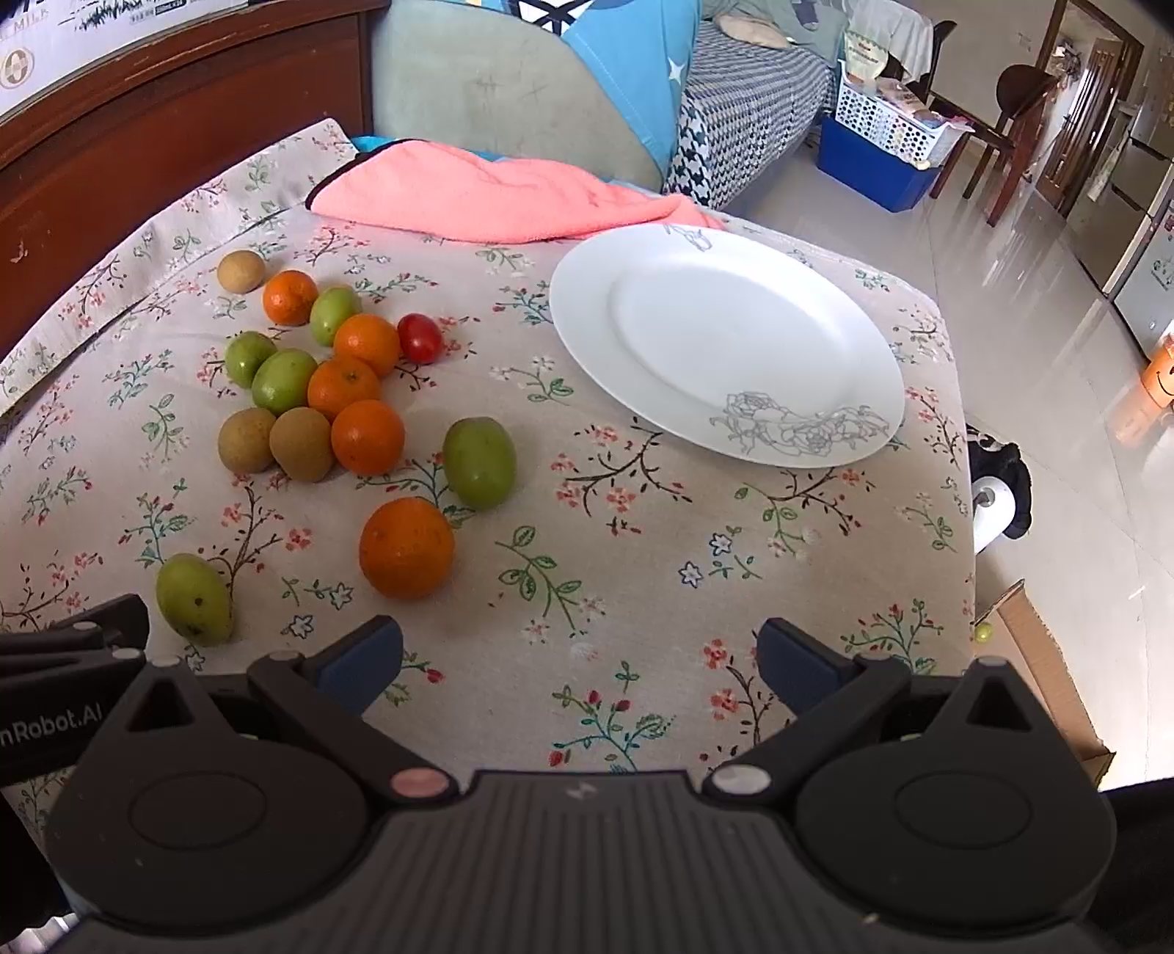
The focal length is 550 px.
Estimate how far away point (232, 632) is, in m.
0.166
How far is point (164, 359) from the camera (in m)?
0.236
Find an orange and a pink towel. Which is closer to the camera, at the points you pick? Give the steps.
Orange: pixel (405, 544), depth ≈ 16.6 cm
Pink towel: pixel (417, 187), depth ≈ 32.1 cm
Comparison: 16.6 < 32.1
Closer: orange
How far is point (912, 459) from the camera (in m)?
0.257
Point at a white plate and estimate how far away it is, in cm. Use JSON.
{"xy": [706, 332], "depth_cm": 28.2}
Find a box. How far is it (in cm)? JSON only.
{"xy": [1021, 637], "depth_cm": 53.0}
